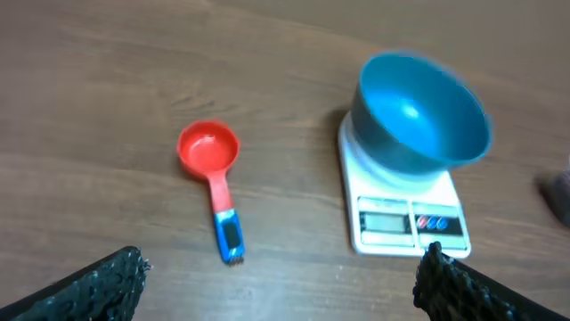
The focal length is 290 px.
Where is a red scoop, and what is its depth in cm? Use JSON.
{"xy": [208, 142], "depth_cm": 33.1}
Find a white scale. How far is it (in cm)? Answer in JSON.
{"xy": [404, 206], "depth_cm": 34.5}
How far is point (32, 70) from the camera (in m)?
0.34
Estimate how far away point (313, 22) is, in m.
0.55
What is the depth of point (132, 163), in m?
0.31
